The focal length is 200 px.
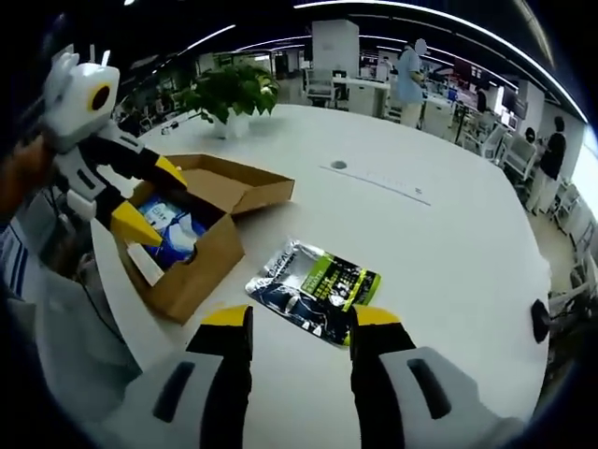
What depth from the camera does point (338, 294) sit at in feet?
0.823

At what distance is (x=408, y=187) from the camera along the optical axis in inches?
16.42

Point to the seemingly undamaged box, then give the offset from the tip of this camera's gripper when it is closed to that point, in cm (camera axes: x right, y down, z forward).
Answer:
(207, 245), offset (-12.6, -2.4, 9.8)

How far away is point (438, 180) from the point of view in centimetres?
44.4

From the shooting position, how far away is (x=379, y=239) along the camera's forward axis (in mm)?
315

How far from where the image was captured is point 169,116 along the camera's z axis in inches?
162.50

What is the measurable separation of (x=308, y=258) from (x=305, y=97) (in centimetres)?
365.9

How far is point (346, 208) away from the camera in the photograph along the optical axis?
0.374 m

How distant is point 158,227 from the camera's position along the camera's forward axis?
0.300 meters

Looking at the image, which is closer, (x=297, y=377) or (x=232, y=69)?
(x=297, y=377)

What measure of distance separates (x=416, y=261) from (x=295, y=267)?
197mm

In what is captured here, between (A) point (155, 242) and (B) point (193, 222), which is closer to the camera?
(A) point (155, 242)

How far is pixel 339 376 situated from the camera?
0.174 m

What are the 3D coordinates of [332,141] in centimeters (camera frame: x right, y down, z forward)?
(10.5, -25.8, 60.1)

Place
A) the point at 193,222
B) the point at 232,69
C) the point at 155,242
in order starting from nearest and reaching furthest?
the point at 155,242 → the point at 193,222 → the point at 232,69

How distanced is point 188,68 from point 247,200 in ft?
22.314

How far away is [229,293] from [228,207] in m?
0.124

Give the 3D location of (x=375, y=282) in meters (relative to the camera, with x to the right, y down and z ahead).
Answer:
(0.107, 0.089, 0.257)
